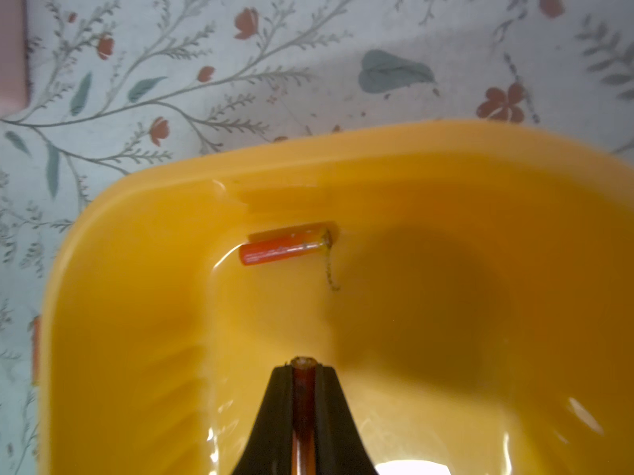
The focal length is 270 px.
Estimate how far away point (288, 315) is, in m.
0.127
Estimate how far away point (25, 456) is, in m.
0.196
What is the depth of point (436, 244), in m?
0.108
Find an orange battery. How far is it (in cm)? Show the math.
Location: (299, 243)
Endpoints: (239, 256), (330, 235)
Apparent size = sqrt((330 - 239)^2 + (256 - 235)^2) = 93 px
Actual size ≈ 4.4 cm
Distance from the camera = focal length * actual size / apparent size = 270 * 4.4 / 93 = 12.8 cm
